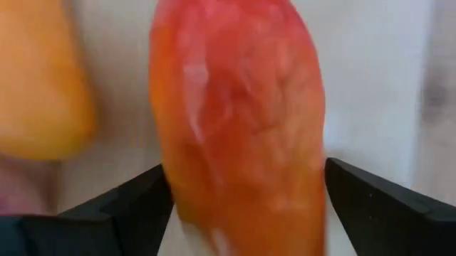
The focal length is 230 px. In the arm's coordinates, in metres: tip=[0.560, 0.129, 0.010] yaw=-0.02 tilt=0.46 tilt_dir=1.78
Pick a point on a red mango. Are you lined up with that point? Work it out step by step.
Red mango: pixel (239, 121)
Spot straight below the gripper: (249, 168)
Gap right in the picture ≈ -0.002 m
Gap up in the picture ≈ 0.018 m
Picture right, in the arm's axes = (cos(yaw), sin(yaw)) = (cos(-0.02), sin(-0.02)) = (1.000, -0.020)
Picture up, in the arm's axes = (-sin(yaw), cos(yaw)) = (0.020, 1.000)
Move = gap right · picture right + gap up · picture up = -0.002 · (1.000, -0.020) + 0.018 · (0.020, 1.000) = (-0.002, 0.018) m
Target = tip + move = (0.560, 0.129) + (-0.002, 0.018) = (0.558, 0.147) m
Distance to move = √((-0.002)² + 0.018²) = 0.018 m
Lined up (within 0.02 m)? 0.018 < 0.02, so yes
